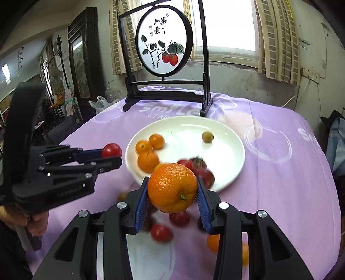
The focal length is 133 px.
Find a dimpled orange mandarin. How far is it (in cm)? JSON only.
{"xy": [172, 187], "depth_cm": 9.5}
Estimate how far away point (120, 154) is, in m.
0.187
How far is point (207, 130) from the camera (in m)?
0.346
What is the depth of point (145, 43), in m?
0.410
